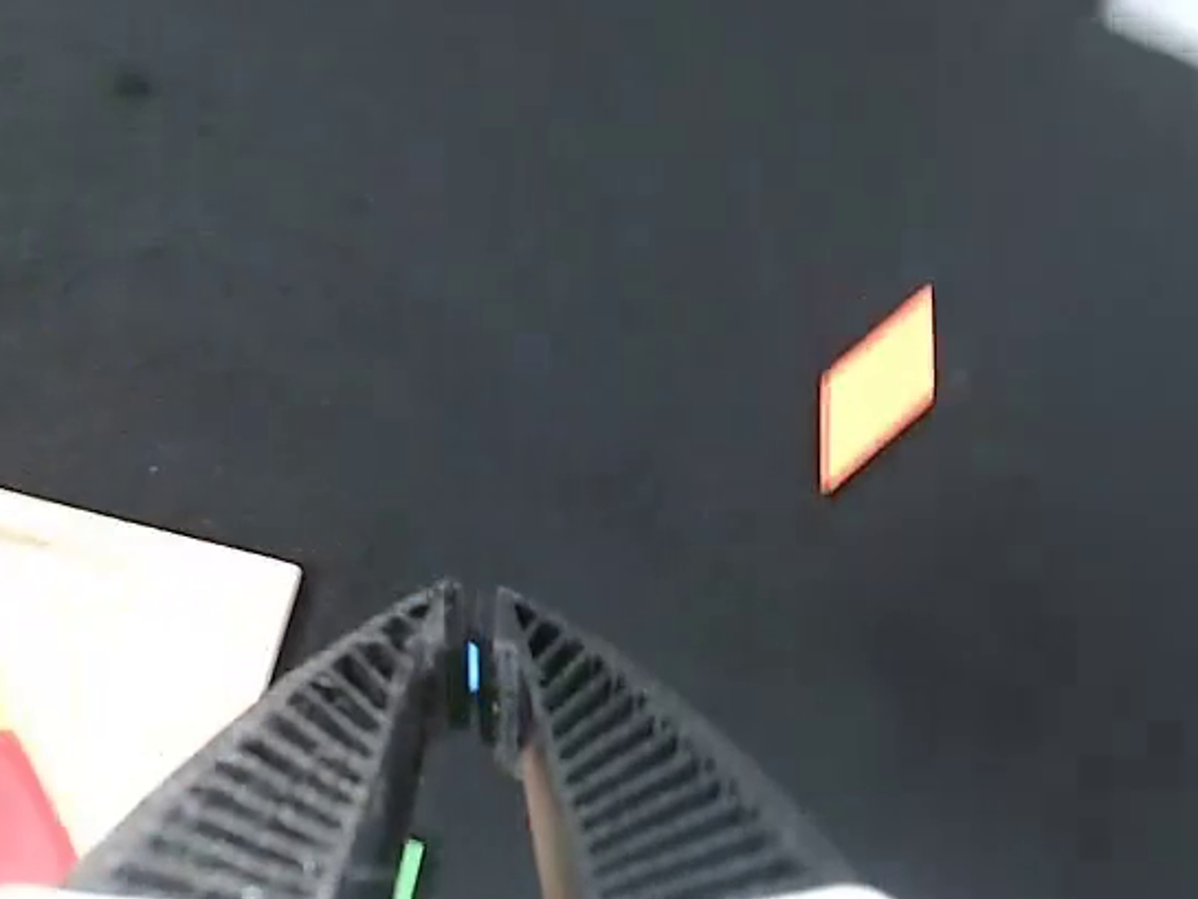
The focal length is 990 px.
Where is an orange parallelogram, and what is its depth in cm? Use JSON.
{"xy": [878, 385], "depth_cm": 31.4}
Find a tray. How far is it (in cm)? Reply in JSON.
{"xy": [113, 609], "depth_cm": 26.8}
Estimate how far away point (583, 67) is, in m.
0.33
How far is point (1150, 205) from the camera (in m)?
0.34
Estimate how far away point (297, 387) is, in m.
0.29
